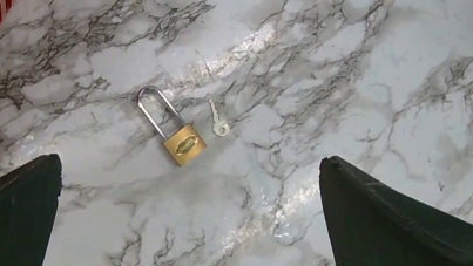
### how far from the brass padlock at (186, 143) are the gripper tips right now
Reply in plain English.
From the end effector fingertips to the brass padlock at (186, 143) it is 245 mm.

